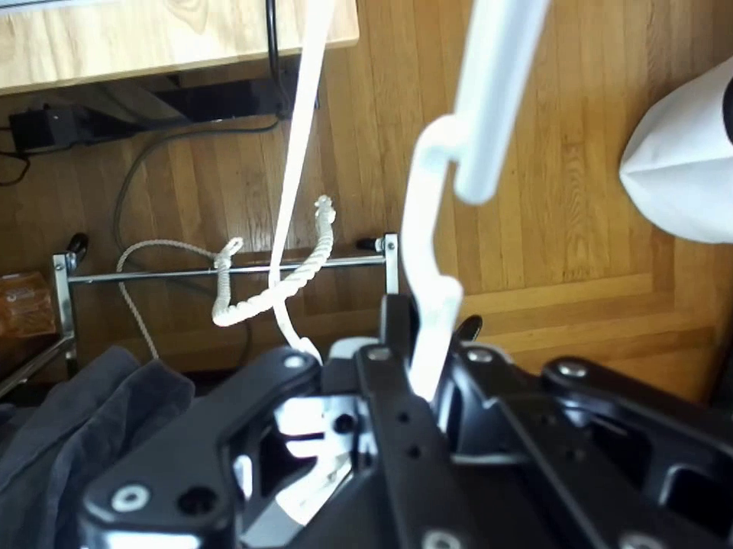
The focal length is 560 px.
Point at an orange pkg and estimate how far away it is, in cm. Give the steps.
Location: (17, 292)
Endpoints: (12, 274), (23, 337)
Apparent span = √((23 - 12)² + (337 - 274)²) = 64 px
Real span ≈ 15.1 cm
Depth = focal length · real span / apparent span = 560 · 15.1 / 64 = 132.1 cm
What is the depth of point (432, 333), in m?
0.14
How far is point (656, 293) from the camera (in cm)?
137.2
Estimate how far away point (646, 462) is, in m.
0.11
